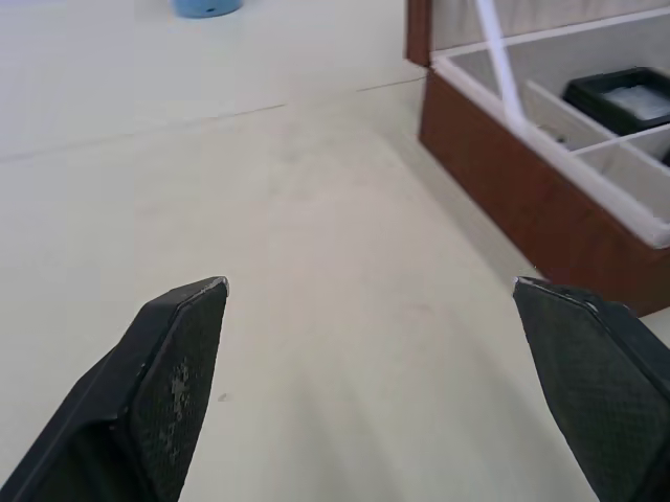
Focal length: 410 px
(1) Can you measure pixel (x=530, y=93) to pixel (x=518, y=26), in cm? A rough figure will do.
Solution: roughly 5 centimetres
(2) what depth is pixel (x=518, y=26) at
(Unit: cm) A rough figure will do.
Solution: roughly 28 centimetres
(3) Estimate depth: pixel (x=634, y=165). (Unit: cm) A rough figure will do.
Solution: roughly 22 centimetres
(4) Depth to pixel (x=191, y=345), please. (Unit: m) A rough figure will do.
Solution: roughly 0.08 metres
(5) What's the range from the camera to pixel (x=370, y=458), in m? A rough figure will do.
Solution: roughly 0.15 metres
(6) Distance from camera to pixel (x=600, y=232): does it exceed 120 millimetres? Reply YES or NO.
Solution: YES
